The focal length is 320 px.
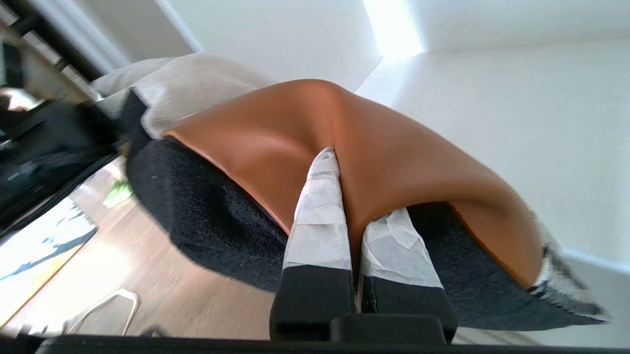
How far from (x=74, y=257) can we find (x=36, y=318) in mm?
424

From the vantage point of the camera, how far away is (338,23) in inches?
29.81

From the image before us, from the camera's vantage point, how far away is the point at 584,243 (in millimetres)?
386

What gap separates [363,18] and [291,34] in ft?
0.753

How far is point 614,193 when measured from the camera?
0.405m

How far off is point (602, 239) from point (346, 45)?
63.5cm

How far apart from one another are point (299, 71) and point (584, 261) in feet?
1.983

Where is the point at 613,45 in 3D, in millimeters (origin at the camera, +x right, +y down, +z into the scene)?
(509, -226, 540)

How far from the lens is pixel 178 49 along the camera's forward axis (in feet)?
1.781

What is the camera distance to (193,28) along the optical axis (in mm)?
552

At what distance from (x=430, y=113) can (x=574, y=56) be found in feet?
0.852

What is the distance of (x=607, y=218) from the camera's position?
0.391 metres

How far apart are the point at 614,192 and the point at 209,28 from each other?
668 mm

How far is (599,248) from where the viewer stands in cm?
37.7

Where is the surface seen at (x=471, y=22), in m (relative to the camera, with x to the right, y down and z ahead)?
(0.318, -0.319, 0.645)

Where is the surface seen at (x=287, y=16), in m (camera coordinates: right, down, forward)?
(-0.060, -0.340, 0.664)

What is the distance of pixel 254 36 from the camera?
2.081 ft

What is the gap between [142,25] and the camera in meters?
0.504
